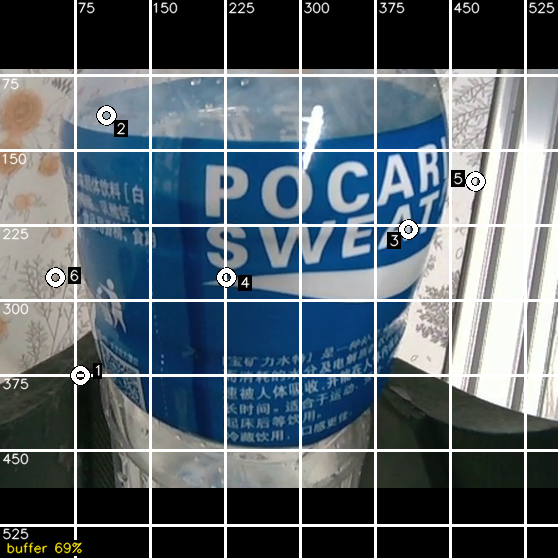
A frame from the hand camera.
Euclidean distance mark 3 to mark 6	14.2 inches
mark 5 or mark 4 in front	mark 4
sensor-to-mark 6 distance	14.7 inches
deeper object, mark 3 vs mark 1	mark 1
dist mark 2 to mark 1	2.1 inches
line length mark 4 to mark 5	13.5 inches
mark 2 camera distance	2.5 inches
